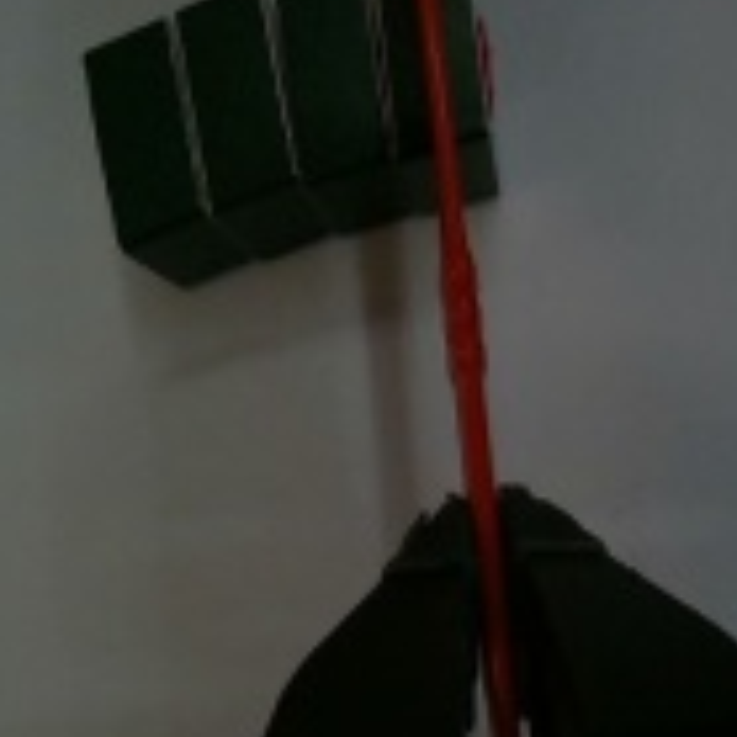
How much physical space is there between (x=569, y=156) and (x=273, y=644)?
0.120 metres

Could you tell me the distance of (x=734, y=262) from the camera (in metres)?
0.198

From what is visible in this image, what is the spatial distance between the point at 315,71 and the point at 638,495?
106mm

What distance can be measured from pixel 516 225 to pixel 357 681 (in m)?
0.140

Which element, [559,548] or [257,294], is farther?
[257,294]

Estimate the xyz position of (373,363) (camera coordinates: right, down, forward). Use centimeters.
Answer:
(0.2, -0.1, 21.4)

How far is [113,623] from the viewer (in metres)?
0.222

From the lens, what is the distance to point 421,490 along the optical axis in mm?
208

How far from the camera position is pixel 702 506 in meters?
0.193

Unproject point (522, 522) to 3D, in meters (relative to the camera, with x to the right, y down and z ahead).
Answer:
(0.022, 0.017, 0.118)

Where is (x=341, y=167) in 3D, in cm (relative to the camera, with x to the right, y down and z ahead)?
(-0.5, -3.2, 18.1)

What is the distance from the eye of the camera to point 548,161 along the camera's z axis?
0.210 metres

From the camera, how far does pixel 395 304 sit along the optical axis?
21.5 cm

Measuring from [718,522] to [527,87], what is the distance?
95mm

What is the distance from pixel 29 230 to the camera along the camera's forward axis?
0.240 meters

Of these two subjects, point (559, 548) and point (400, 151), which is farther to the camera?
point (400, 151)

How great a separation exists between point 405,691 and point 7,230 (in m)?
0.196

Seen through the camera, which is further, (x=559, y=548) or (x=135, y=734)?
(x=135, y=734)

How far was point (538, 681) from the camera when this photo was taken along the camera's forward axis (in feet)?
0.320

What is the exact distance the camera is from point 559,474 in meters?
0.201
